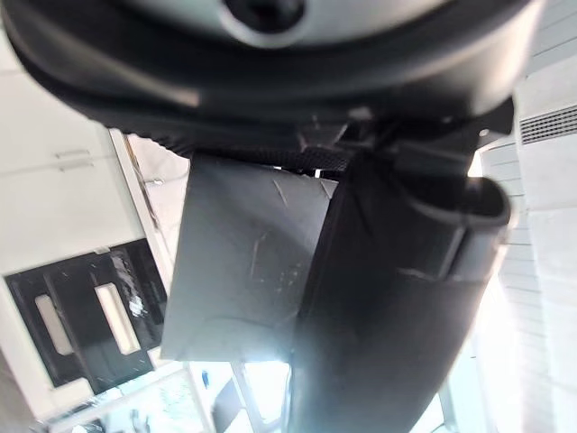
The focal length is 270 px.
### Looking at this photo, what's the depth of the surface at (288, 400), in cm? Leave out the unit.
8.5

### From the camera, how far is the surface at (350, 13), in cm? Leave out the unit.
4.4

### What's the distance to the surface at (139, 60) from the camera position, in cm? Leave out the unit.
5.0

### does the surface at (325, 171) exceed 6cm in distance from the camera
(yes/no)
Yes.

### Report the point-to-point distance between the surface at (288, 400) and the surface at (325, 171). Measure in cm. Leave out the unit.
8.0

